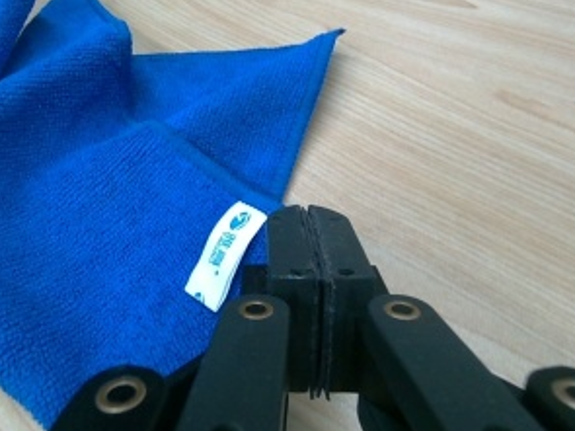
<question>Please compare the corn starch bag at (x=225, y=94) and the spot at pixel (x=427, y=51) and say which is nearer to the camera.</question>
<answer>not in frame</answer>
<question>Depth to the spot at pixel (x=6, y=235), please.</question>
<answer>6.1in</answer>
<question>Point to the blue cloth, then give the depth in inches.</question>
<answer>(x=53, y=203), 6.5in</answer>
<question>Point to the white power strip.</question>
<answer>no white power strip in view</answer>
<question>Find the distance between the white label at (x=223, y=254) and the camera.</question>
<answer>5.7in</answer>
